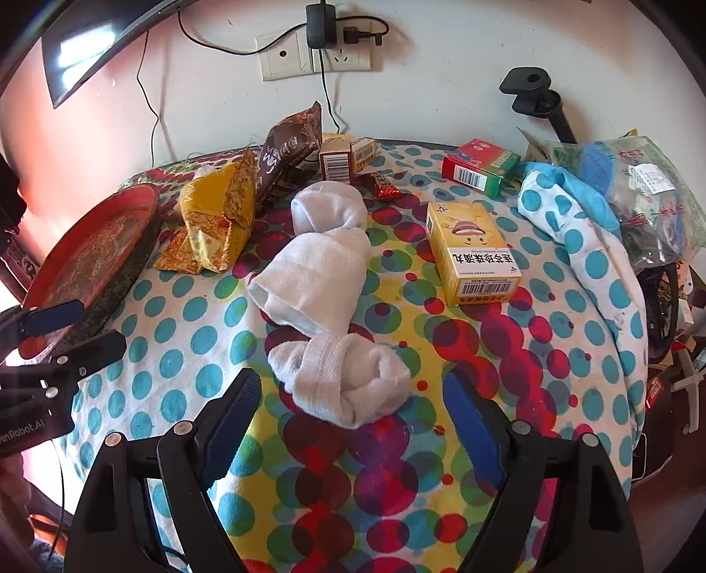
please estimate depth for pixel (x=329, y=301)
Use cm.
14.8

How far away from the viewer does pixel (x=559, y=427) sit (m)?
0.119

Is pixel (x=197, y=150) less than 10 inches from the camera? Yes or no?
no

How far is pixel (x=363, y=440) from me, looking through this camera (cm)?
13.3

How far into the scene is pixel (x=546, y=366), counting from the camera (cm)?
14.4

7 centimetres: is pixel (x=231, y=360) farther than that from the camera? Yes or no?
yes

